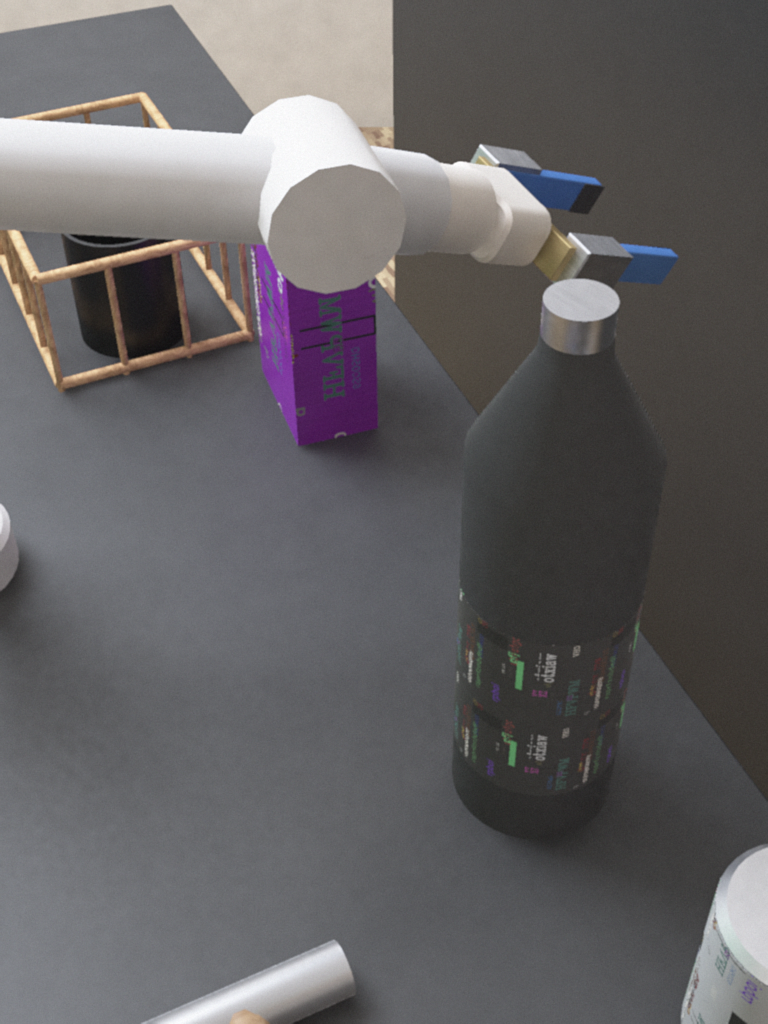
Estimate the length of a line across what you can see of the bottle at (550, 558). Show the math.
Actual size: about 8.5 cm
Edges: (460, 542), (647, 575)
Apparent size = sqrt((647 - 460)^2 + (575 - 542)^2) = 190 px
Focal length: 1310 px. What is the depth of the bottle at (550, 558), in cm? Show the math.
Depth = focal length * actual size / apparent size = 1310 * 8.5 / 190 = 58.6 cm
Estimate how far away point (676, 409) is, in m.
1.26
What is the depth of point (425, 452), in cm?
93.2
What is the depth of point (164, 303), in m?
1.00
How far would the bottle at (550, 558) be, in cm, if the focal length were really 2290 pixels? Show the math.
Depth = focal length * actual size / apparent size = 2290 * 8.5 / 190 = 102.4 cm
